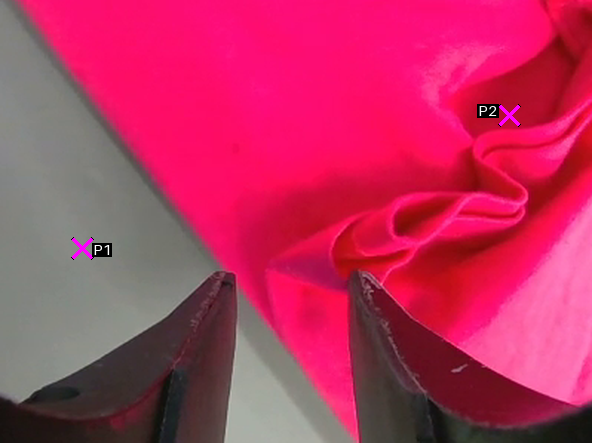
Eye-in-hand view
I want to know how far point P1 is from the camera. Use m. 0.162 meters
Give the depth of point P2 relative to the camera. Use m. 0.189 meters
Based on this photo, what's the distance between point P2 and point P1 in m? 0.139 meters
